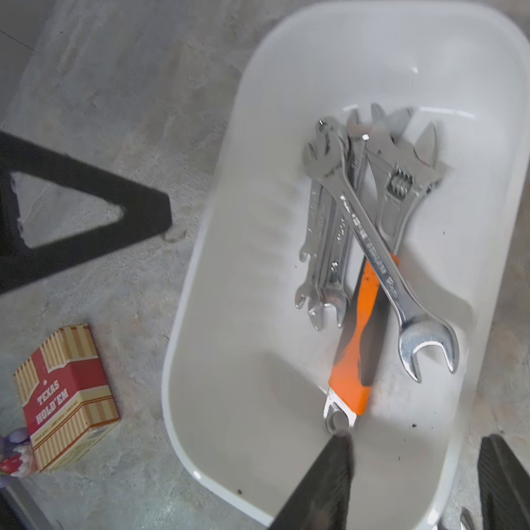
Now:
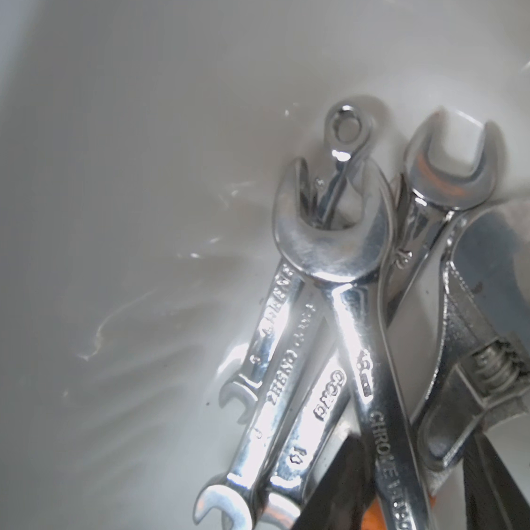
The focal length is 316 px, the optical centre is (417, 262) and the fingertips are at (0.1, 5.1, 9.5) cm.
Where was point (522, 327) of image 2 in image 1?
[401, 157]
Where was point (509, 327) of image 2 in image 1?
[396, 160]
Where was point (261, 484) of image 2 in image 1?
[322, 286]
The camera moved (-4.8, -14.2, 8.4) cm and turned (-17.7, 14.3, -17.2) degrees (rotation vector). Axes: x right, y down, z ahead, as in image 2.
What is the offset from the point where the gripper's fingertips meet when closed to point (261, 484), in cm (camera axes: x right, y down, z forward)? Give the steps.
Same point in image 1: (322, 286)
Lens distortion: small
With the camera's turn undone = (322, 286) rotated by (17.7, -14.3, 17.2) degrees = (234, 137)
Parallax in y = 137 - 484 = -347 px
Pixels from centre = 137 - 262 = -125 px
Depth = (focal length * move down - pixels from centre * move ahead) / parallax = (316 * (-14.2) - (-125) * 8.4) / (-347) = (-4487.2 - (-1050)) / (-347) = -3437.2 / (-347) = 9.9 cm
Right of the camera ~ -4.9 cm
Down from the camera ~ 6.5 cm
Offset = (right, down, depth) - fingertips = (-4.9, 6.5, 9.9) - (0.1, 5.1, 9.5) = (-5.0, 1.4, 0.4) cm
Between the fingers? maybe
